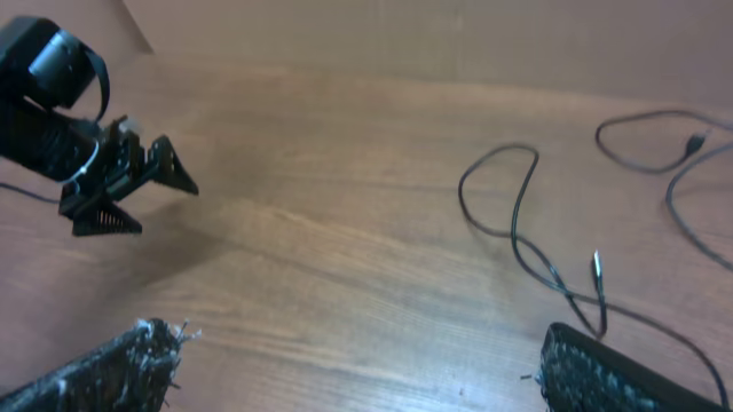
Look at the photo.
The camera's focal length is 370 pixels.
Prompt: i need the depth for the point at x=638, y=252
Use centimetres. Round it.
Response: ~44 centimetres

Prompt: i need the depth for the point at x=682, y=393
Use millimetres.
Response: ~62 millimetres

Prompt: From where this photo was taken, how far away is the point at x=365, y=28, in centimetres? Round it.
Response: ~71 centimetres

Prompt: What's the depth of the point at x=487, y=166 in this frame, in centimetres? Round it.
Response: ~57 centimetres

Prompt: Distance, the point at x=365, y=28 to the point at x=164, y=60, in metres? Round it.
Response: ~0.58 metres

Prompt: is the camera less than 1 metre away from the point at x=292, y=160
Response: yes

